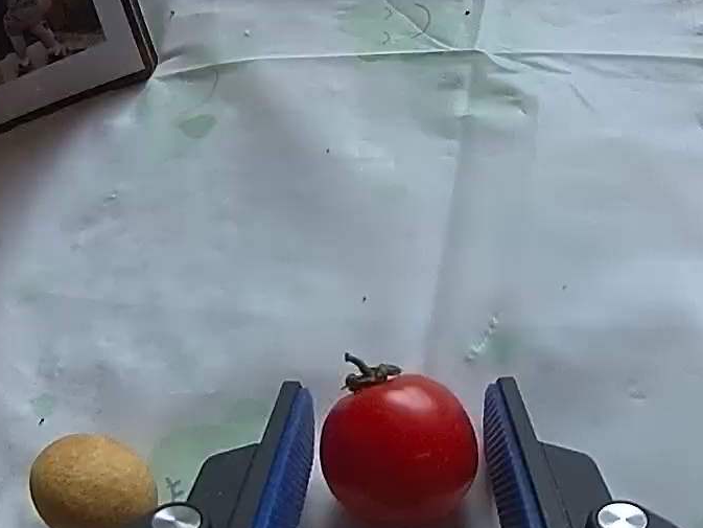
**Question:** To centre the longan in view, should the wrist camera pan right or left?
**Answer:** left

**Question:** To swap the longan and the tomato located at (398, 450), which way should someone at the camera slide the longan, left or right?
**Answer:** right

